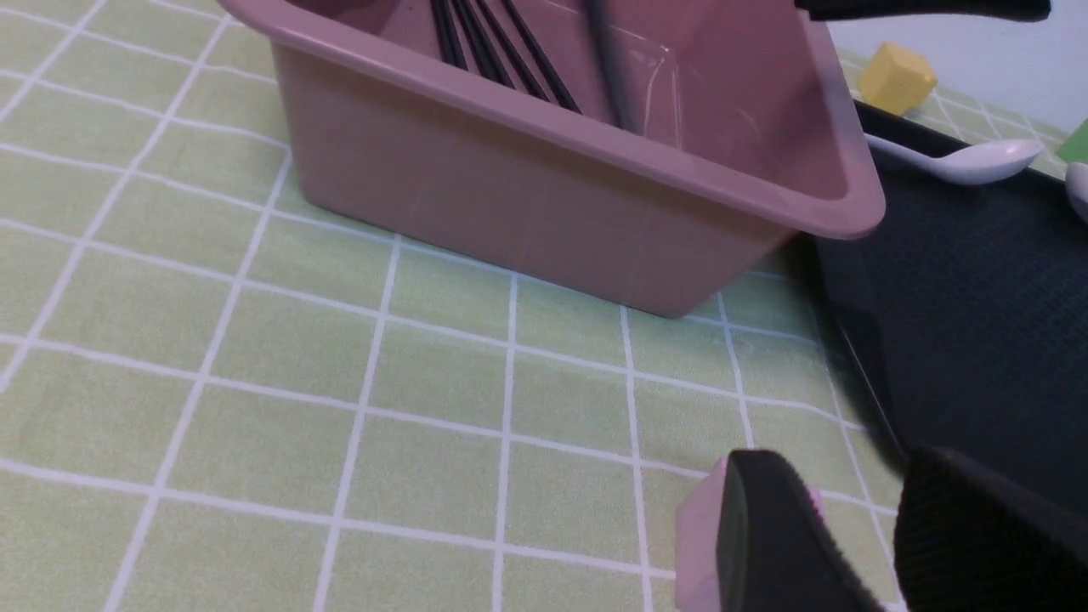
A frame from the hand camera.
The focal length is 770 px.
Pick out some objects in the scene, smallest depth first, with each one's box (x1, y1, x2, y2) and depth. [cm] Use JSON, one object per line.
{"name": "pink plastic bin", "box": [220, 0, 884, 317], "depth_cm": 34.5}
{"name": "black stick", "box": [431, 0, 467, 70], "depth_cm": 36.9}
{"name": "black stick", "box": [451, 0, 513, 88], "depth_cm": 37.4}
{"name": "black stick", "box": [502, 0, 581, 113], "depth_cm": 38.1}
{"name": "black tray", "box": [809, 103, 1088, 513], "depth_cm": 38.9}
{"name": "white plastic spoon", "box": [866, 133, 1045, 185], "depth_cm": 47.6}
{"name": "yellow block", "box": [858, 42, 937, 116], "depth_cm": 52.2}

